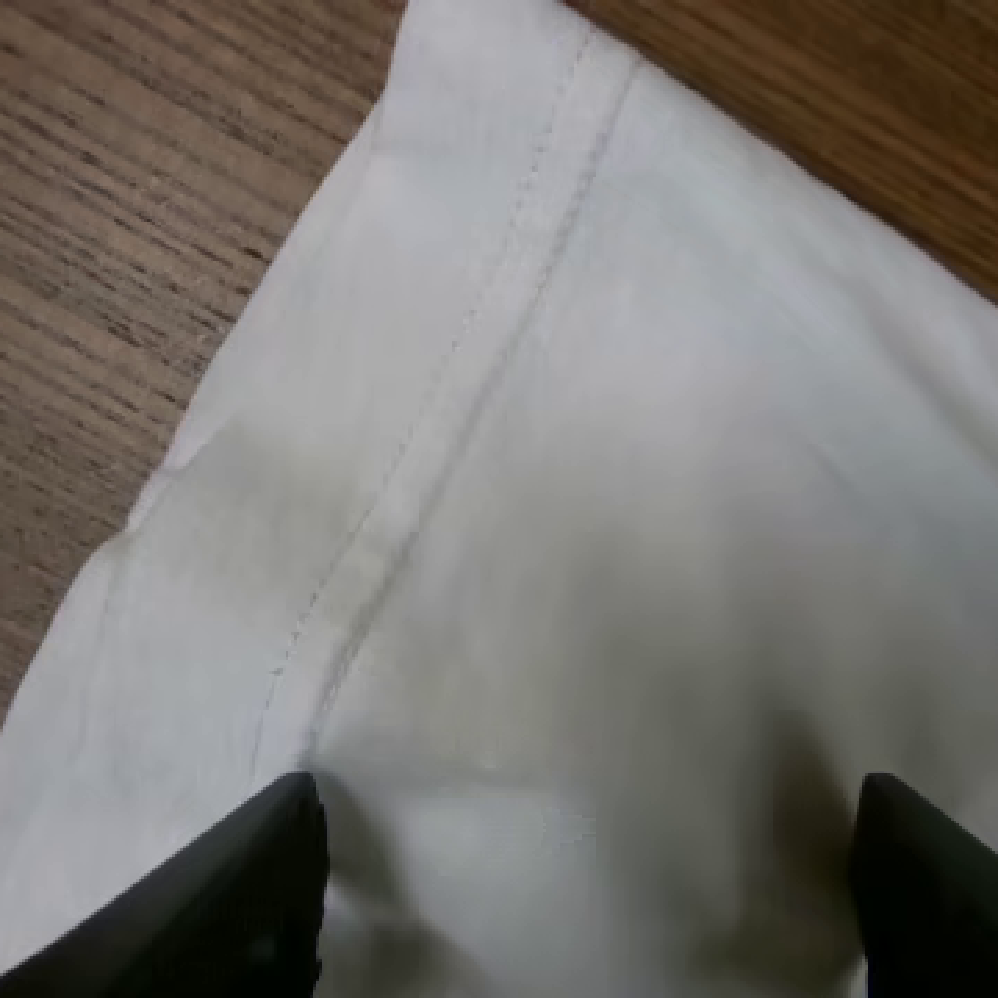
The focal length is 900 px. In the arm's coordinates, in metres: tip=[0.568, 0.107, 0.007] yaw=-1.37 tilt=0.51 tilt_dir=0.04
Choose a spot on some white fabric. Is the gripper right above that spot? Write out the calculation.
White fabric: at (655, 528)
Going straight down, the gripper lands at: (580, 787)
Error right in the image ~ 0.009 m
Error up in the image ~ 0.032 m
Image right, in the arm's axes = (cos(yaw), sin(yaw)) = (cos(-1.37), sin(-1.37)) = (0.199, -0.980)
Image up, in the arm's axes = (-sin(yaw), cos(yaw)) = (0.980, 0.199)
Move = error right * image right + error up * image up = 0.009 * (0.199, -0.980) + 0.032 * (0.980, 0.199) = (0.033, -0.002) m
New position = tip + move = (0.568, 0.107) + (0.033, -0.002) = (0.601, 0.105) m
Distance to move = sqrt(0.033**2 + (-0.002)**2) = 0.033 m
Lined up (within 0.02 m)? 0.033 >= 0.02, so no
